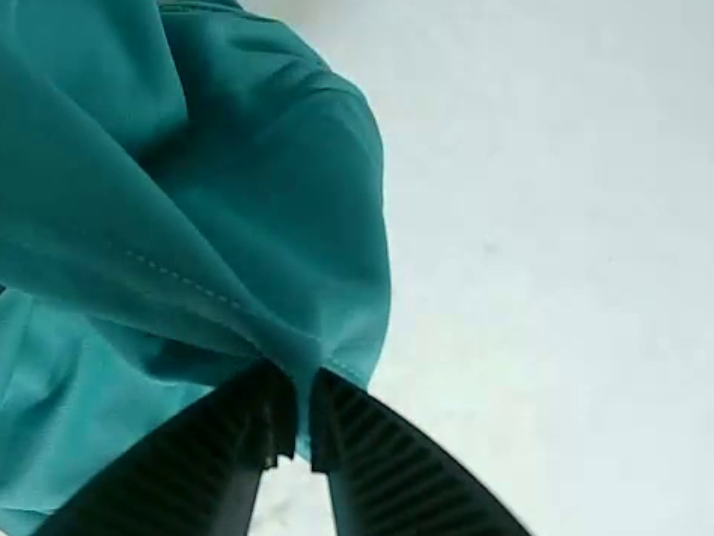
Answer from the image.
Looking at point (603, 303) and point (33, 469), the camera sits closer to point (33, 469).
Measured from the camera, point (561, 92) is thirty centimetres away.
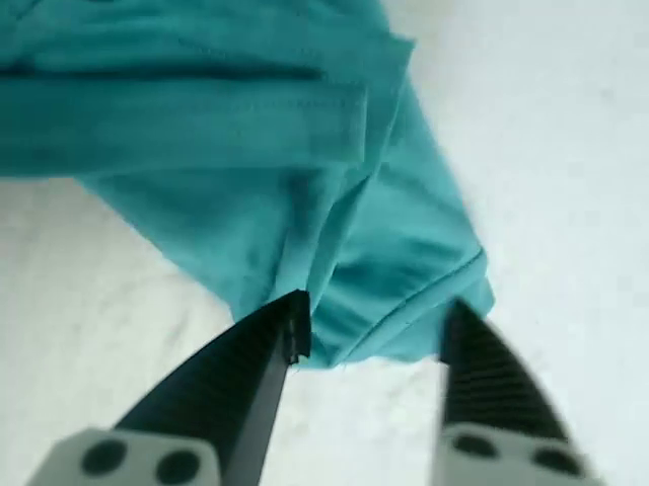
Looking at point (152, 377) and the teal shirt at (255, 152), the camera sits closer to the teal shirt at (255, 152).
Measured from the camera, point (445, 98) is seventeen centimetres away.
